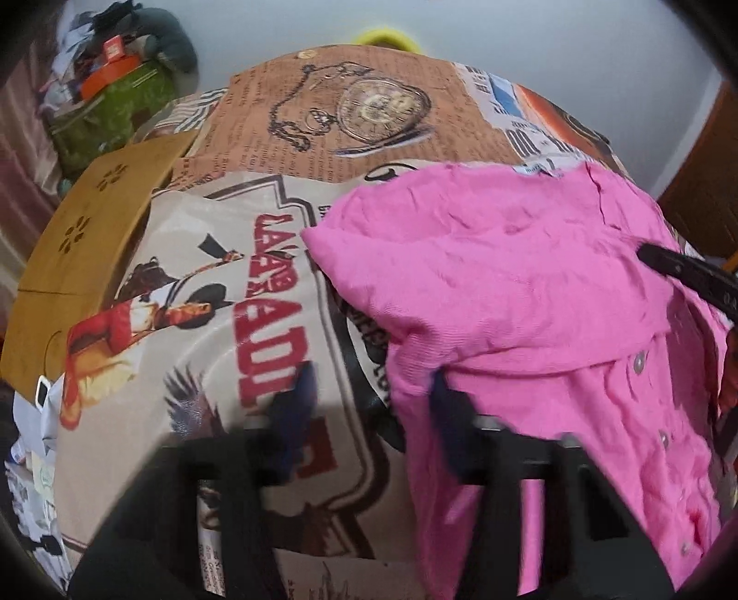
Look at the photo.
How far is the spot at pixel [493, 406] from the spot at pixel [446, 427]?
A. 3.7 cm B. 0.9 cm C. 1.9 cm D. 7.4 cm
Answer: A
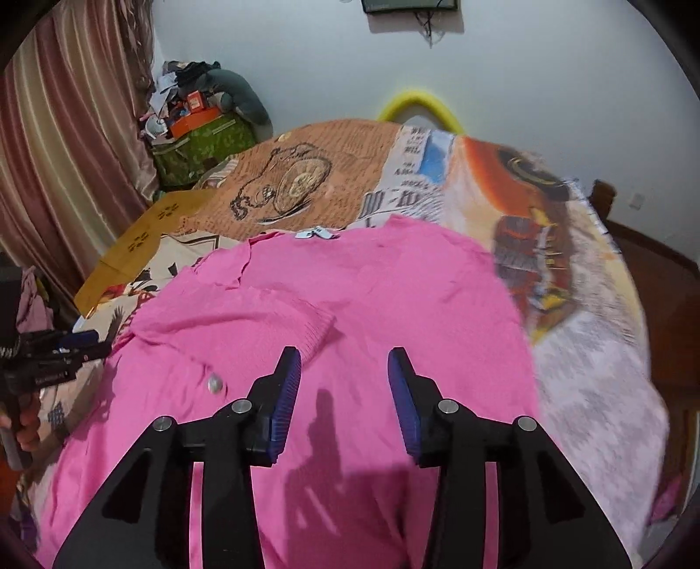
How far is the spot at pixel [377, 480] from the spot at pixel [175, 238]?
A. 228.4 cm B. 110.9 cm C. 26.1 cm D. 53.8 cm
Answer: D
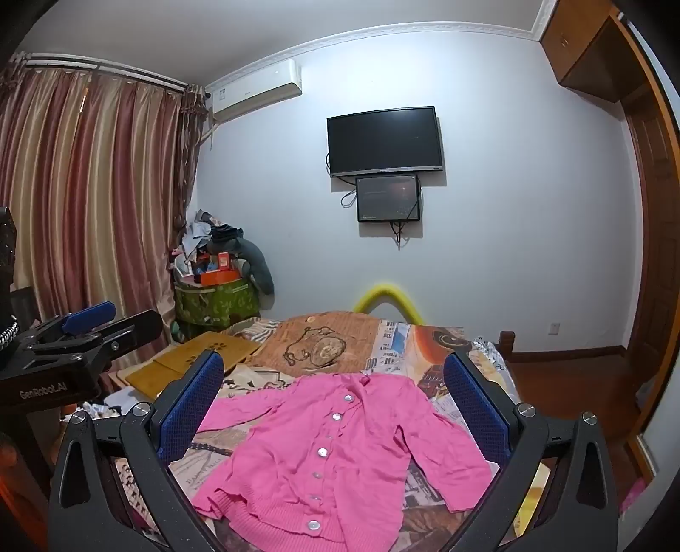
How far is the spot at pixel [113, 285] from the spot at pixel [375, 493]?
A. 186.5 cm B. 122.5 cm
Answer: A
